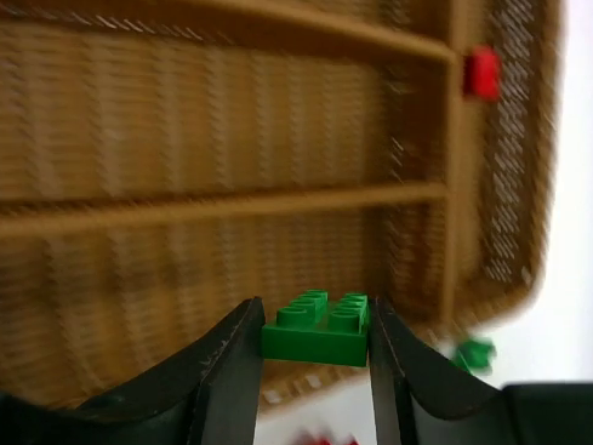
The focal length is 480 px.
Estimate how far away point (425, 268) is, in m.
0.328
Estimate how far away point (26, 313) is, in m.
0.209
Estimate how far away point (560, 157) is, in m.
0.508
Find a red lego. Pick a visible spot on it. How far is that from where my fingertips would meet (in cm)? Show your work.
Where the fingertips would meet: at (315, 309), depth ≈ 14.9 cm
Red lego: at (482, 64), depth ≈ 33.8 cm
Forward = object depth - fingertip depth = 33.8 - 14.9 = 18.9 cm
Right of the fingertips ≈ 11.1 cm
Down from the fingertips ≈ -15.1 cm
Total distance = sqrt(forward^2 + right^2 + down^2) = sqrt(18.9^2 + 11.1^2 + (-15.1)^2) = 26.6 cm
